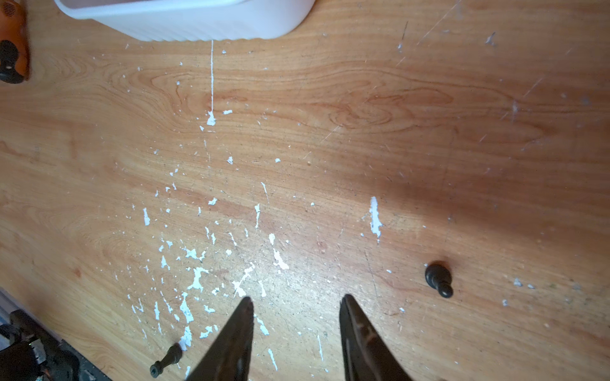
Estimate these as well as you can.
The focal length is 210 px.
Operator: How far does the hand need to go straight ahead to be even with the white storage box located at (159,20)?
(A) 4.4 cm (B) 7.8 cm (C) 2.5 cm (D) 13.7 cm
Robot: (D) 13.7 cm
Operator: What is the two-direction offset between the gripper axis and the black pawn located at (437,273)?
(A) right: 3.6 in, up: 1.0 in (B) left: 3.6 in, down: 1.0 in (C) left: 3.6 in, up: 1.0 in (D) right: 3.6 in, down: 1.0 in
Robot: (D) right: 3.6 in, down: 1.0 in
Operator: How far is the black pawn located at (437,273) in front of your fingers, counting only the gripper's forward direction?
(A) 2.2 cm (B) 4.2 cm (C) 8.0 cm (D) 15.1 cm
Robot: (B) 4.2 cm
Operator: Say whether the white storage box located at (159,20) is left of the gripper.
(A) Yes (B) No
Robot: (A) Yes
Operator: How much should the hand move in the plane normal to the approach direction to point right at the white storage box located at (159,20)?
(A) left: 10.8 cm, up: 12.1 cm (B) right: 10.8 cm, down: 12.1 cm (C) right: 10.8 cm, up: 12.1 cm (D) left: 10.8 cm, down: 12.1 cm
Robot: (A) left: 10.8 cm, up: 12.1 cm
